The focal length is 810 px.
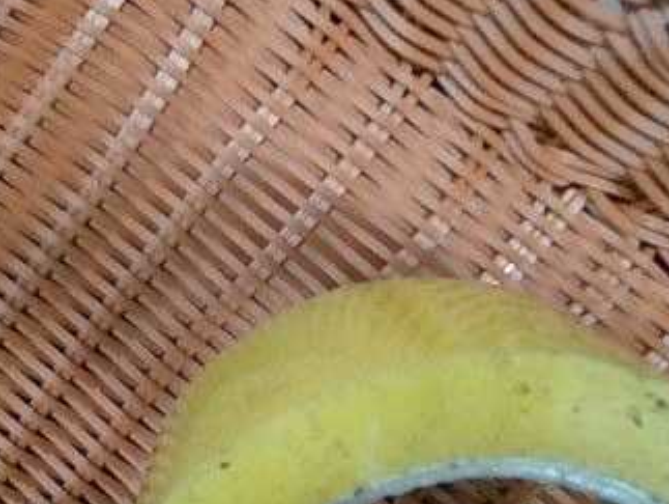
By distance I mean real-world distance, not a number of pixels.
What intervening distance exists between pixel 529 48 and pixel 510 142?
2.9 cm

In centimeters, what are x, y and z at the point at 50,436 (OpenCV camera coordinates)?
(-7.1, 4.6, 19.1)

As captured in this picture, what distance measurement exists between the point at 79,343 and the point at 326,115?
0.080m

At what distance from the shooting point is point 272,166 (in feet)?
0.616

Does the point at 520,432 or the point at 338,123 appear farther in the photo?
the point at 338,123

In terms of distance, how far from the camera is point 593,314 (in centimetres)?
19.6

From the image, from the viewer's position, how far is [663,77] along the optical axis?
6.13 inches

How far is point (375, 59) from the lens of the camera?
0.191 m

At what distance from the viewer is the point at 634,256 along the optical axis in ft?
0.643

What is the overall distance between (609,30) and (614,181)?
4.4 cm

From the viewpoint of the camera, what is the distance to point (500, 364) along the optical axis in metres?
0.105

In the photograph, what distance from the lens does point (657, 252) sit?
0.198 metres

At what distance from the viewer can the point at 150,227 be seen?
18.9 centimetres

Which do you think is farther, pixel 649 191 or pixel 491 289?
pixel 649 191

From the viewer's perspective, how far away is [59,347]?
189 millimetres

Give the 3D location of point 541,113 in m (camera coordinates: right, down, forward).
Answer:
(0.044, -0.030, 0.182)

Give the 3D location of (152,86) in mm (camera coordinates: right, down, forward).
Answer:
(-42, -38, 183)

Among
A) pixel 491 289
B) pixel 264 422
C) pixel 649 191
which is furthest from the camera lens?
pixel 649 191

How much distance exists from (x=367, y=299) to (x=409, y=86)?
7.3cm

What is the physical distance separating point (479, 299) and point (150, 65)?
0.326 ft

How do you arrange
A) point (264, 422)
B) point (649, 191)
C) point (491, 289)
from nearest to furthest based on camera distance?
point (264, 422)
point (491, 289)
point (649, 191)

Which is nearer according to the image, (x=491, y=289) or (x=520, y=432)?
(x=520, y=432)

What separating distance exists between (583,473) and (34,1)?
0.153 meters
